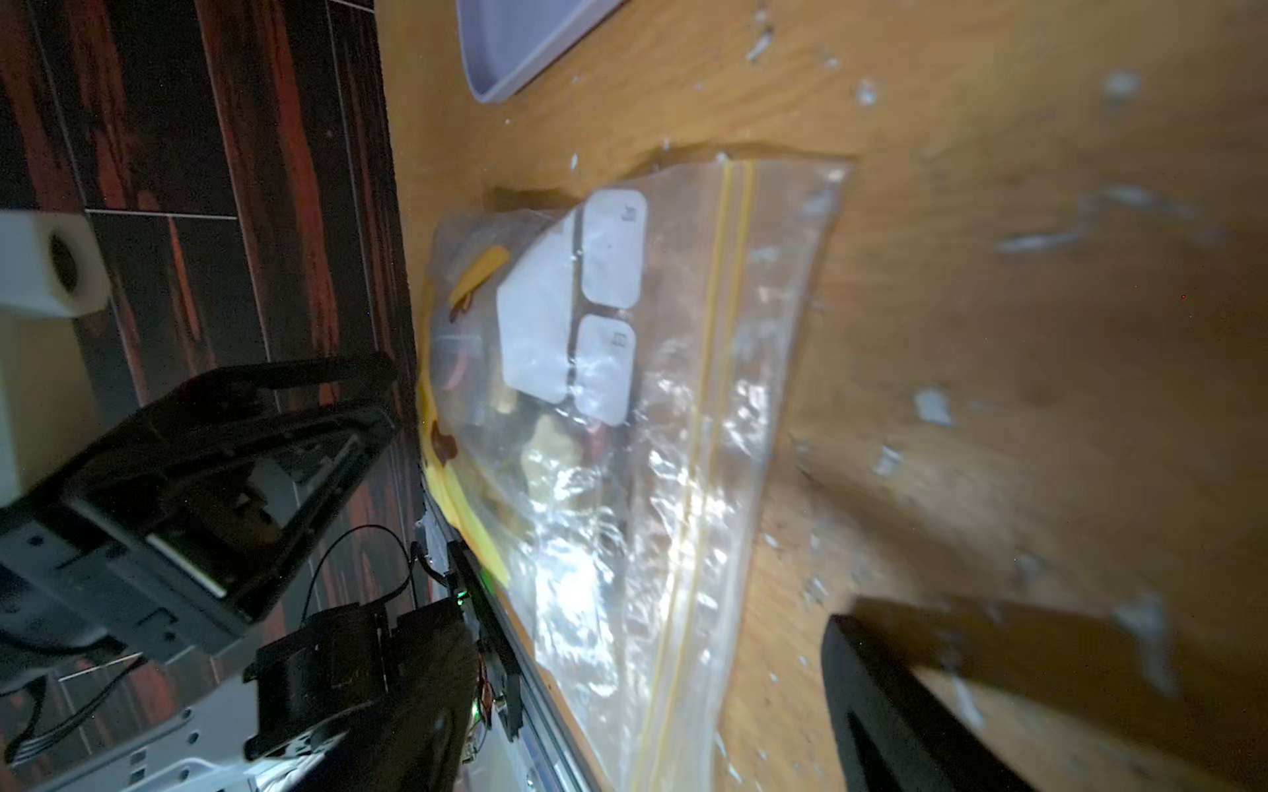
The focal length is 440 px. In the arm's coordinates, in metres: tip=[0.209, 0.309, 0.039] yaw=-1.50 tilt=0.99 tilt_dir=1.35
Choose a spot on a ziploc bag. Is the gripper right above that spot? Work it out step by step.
Ziploc bag: at (609, 323)
Spot straight below the gripper: (755, 586)
Error right in the picture ≈ -0.038 m
Error up in the picture ≈ 0.062 m
Picture right, in the arm's axes = (cos(yaw), sin(yaw)) = (cos(-1.50), sin(-1.50)) = (0.071, -0.997)
Picture up, in the arm's axes = (-sin(yaw), cos(yaw)) = (0.997, 0.071)
Move = error right × picture right + error up × picture up = -0.038 × (0.071, -0.997) + 0.062 × (0.997, 0.071) = (0.059, 0.042) m
Target = tip + move = (0.209, 0.309) + (0.059, 0.042) = (0.268, 0.351) m
Length of the move = √(0.059² + 0.042²) = 0.072 m
Lined up (within 0.02 m)? 0.072 ≥ 0.02, so no
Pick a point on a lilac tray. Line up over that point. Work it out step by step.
Lilac tray: at (495, 59)
Spot straight below the gripper: (755, 586)
Error right in the picture ≈ -0.158 m
Error up in the picture ≈ 0.164 m
Picture right, in the arm's axes = (cos(yaw), sin(yaw)) = (cos(-1.50), sin(-1.50)) = (0.071, -0.997)
Picture up, in the arm's axes = (-sin(yaw), cos(yaw)) = (0.997, 0.071)
Move = error right × picture right + error up × picture up = -0.158 × (0.071, -0.997) + 0.164 × (0.997, 0.071) = (0.152, 0.169) m
Target = tip + move = (0.209, 0.309) + (0.152, 0.169) = (0.361, 0.478) m
Length of the move = √(0.152² + 0.169²) = 0.227 m
Lined up before the move (within 0.02 m)? 0.227 ≥ 0.02, so no
